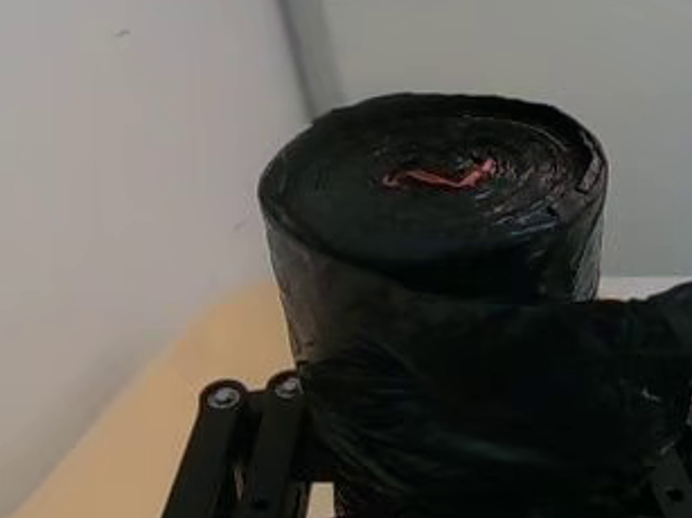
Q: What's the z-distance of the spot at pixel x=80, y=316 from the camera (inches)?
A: about 21.4in
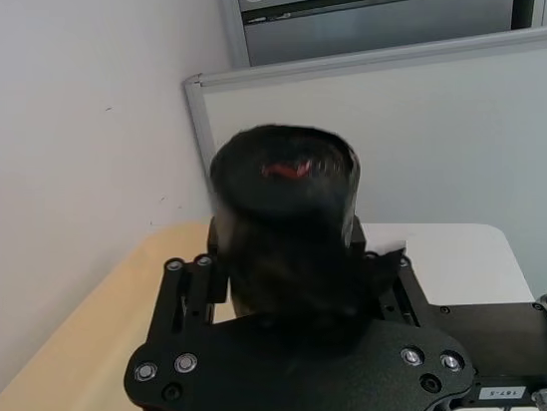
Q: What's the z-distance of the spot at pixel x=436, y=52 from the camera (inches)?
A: about 25.8in
